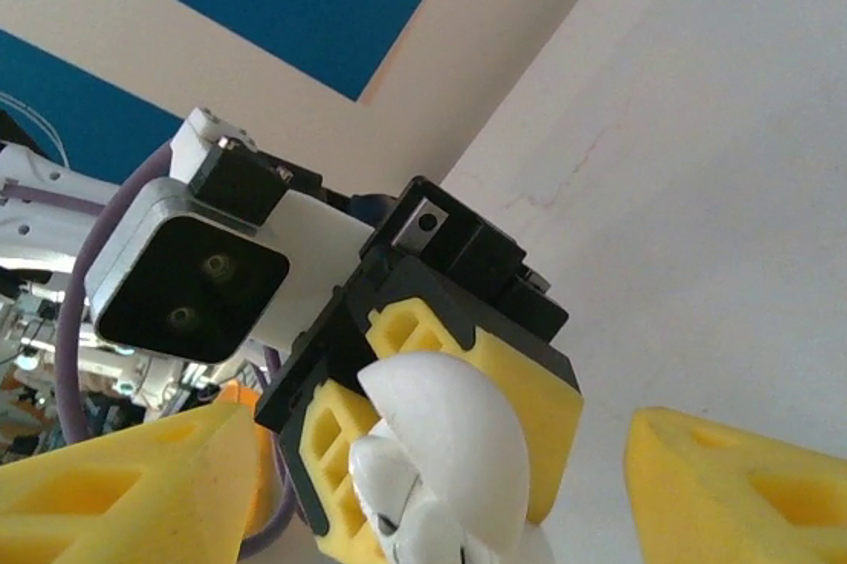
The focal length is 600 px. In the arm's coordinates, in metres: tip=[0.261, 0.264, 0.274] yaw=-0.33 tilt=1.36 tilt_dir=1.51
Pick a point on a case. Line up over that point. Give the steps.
Case: at (444, 462)
Spot straight below the gripper: (474, 443)
Gap right in the image ≈ -0.005 m
Gap up in the image ≈ -0.002 m
Image right, in the arm's axes = (cos(yaw), sin(yaw)) = (cos(-0.33), sin(-0.33)) = (0.946, -0.324)
Image up, in the arm's axes = (-sin(yaw), cos(yaw)) = (0.324, 0.946)
Move = gap right · image right + gap up · image up = -0.005 · (0.946, -0.324) + (-0.002) · (0.324, 0.946) = (-0.005, 0.000) m
New position = tip + move = (0.261, 0.264) + (-0.005, 0.000) = (0.256, 0.264) m
Distance to move = √((-0.005)² + 0.000²) = 0.005 m
Lined up to begin with (within 0.02 m)? 0.005 < 0.02, so yes
